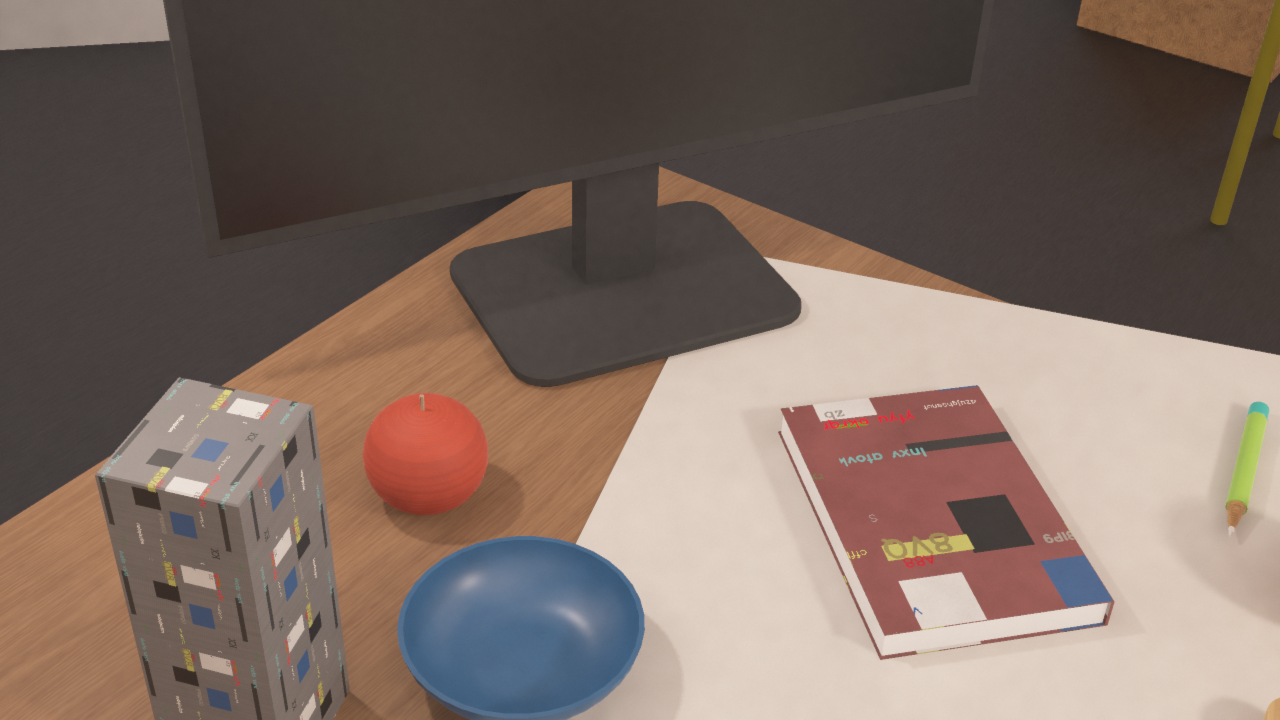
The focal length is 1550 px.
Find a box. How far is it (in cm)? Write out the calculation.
Pixel: (227, 557)
Edges: (117, 566), (330, 539)
Apparent span = √((330 − 117)² + (566 − 539)²) = 215 px
True span ≈ 10.0 cm
Distance = focal length × true span ÷ apparent span = 1550 × 10.0 ÷ 215 = 72.1 cm
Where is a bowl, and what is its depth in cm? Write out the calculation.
Pixel: (521, 629)
Edges: (397, 628), (644, 628)
Apparent span = 644 − 397 = 247 px
True span ≈ 13.0 cm
Distance = focal length × true span ÷ apparent span = 1550 × 13.0 ÷ 247 = 81.6 cm
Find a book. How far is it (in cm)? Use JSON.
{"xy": [939, 523], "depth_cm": 90.9}
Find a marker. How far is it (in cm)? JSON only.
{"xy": [1246, 464], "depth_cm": 97.1}
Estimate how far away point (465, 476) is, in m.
0.904
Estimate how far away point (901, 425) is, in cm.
98.0
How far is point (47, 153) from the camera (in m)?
2.765
